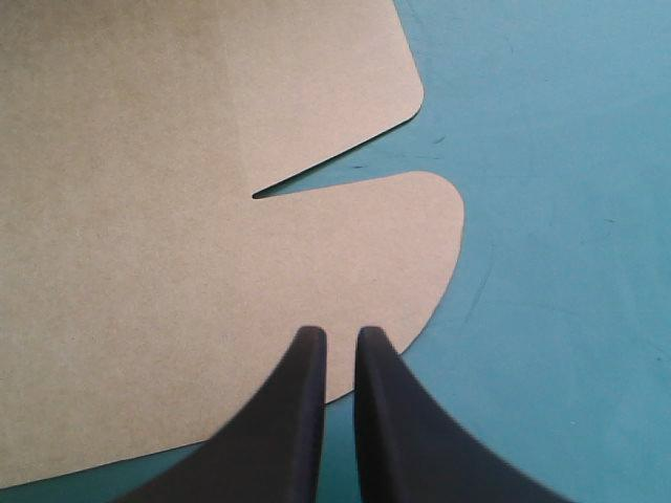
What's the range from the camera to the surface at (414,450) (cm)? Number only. 7.2
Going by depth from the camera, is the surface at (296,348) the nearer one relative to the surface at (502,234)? yep
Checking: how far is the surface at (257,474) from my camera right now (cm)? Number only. 6.4
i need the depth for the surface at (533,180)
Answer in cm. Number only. 25.2
